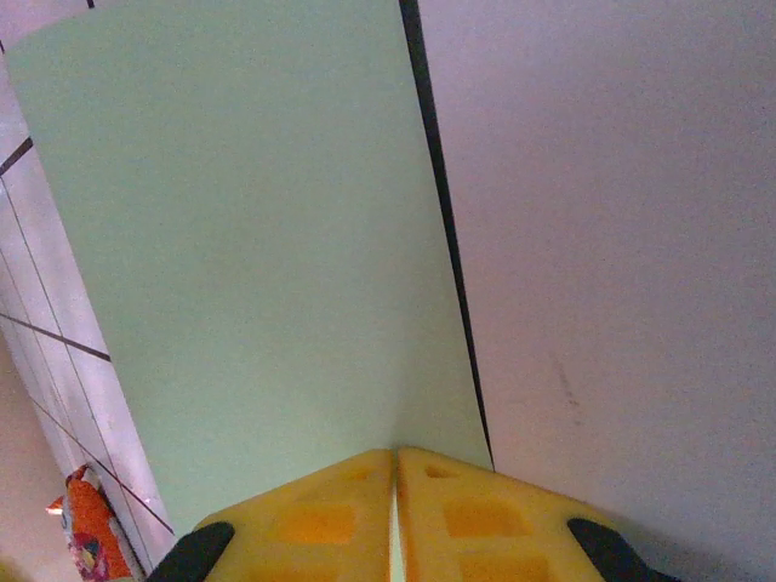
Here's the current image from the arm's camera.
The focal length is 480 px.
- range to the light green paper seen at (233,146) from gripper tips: 7 cm
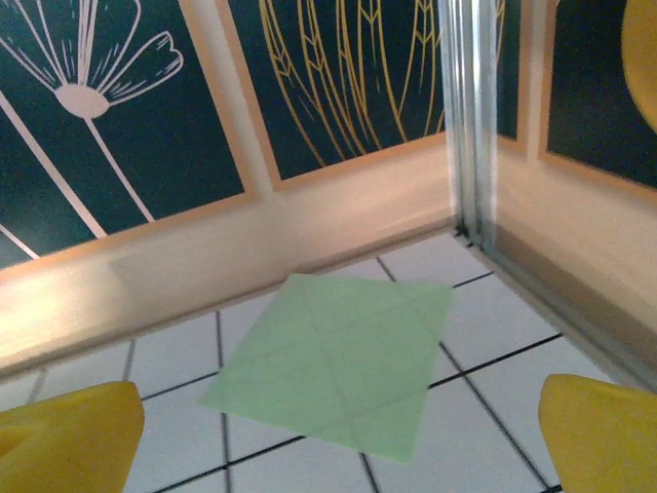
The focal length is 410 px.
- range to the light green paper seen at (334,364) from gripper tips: 29 cm
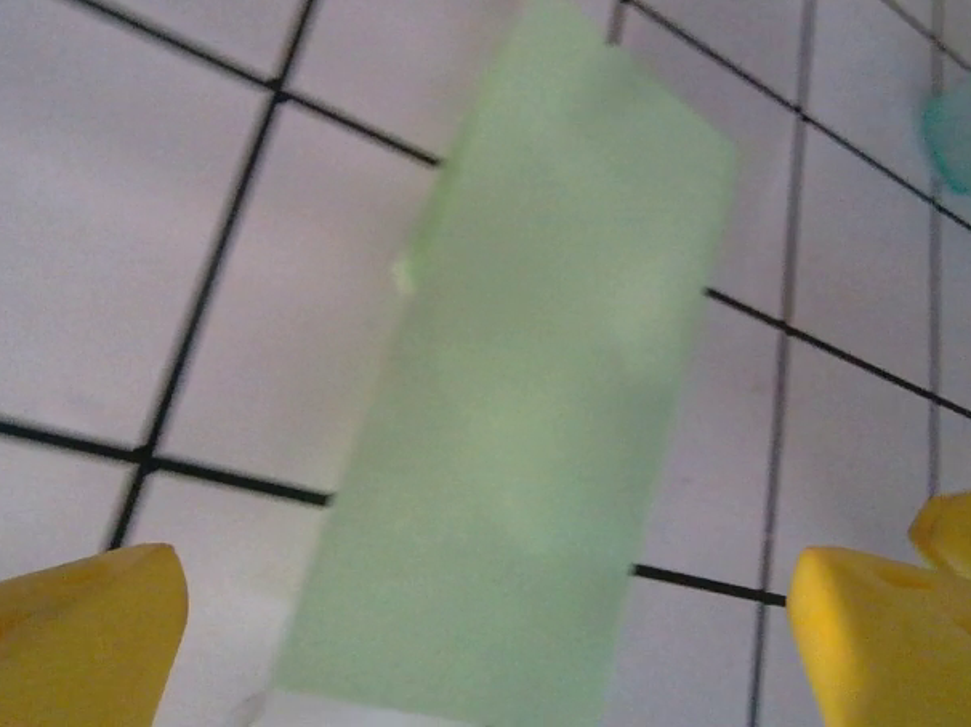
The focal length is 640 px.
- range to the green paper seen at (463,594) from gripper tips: 8 cm
